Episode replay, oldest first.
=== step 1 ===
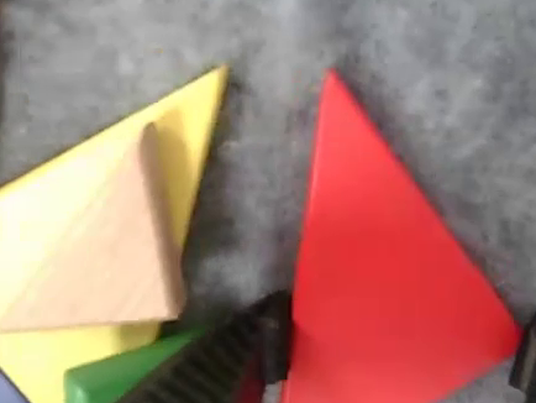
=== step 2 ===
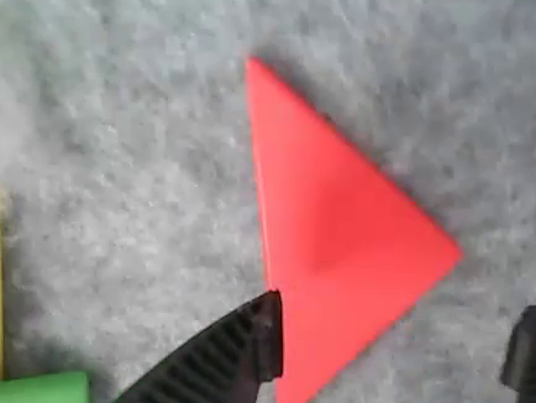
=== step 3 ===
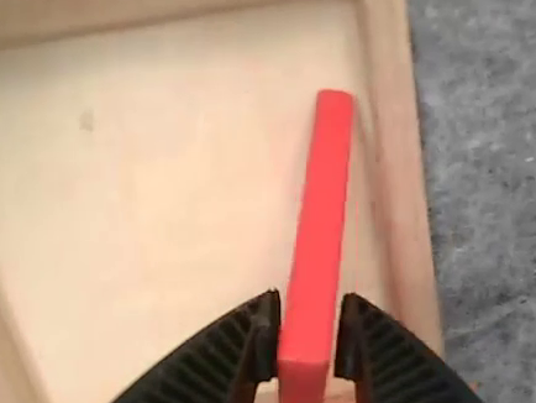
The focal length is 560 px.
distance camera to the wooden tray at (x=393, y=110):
0.15 m
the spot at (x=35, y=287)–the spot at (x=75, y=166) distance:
0.04 m
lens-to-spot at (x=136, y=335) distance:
0.16 m
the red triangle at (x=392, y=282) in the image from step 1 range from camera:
0.11 m
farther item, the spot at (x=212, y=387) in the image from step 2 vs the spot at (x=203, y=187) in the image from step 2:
the spot at (x=203, y=187) in the image from step 2
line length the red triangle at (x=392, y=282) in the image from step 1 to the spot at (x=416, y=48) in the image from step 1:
0.04 m
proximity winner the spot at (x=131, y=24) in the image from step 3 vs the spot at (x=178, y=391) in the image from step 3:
the spot at (x=178, y=391) in the image from step 3
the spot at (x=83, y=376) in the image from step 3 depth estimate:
0.17 m
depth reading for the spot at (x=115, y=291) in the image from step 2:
0.15 m
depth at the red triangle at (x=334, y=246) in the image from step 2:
0.15 m
